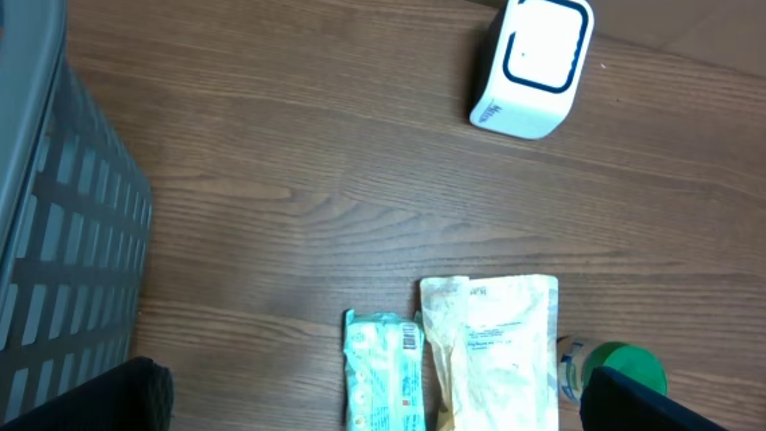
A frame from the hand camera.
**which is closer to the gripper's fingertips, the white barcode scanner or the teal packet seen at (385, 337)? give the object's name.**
The teal packet.

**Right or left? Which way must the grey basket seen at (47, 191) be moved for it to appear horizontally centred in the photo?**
Right.

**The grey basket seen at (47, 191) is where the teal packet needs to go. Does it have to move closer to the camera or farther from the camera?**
Closer.

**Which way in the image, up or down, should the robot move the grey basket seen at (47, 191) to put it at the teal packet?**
Down.

